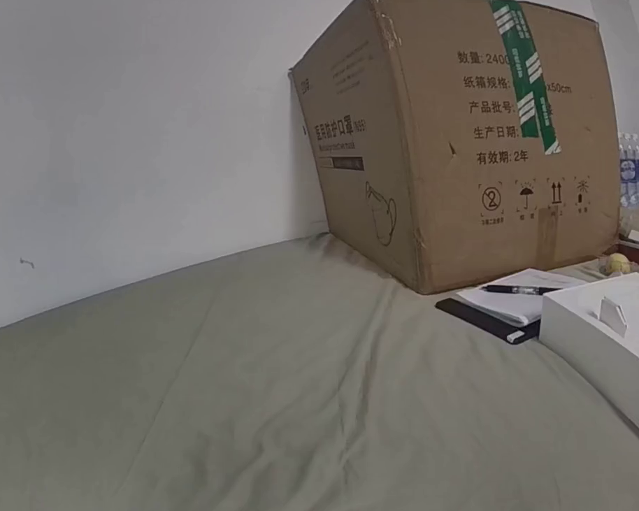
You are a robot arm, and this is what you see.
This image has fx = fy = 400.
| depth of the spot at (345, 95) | 78.8 cm. |
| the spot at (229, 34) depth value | 105.0 cm. |
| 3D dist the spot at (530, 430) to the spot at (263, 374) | 31.8 cm. |
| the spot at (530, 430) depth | 32.6 cm. |
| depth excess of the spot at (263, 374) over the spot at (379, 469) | 17.2 cm. |
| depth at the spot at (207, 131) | 109.1 cm. |
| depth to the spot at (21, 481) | 30.4 cm. |
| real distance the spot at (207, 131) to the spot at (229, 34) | 30.2 cm. |
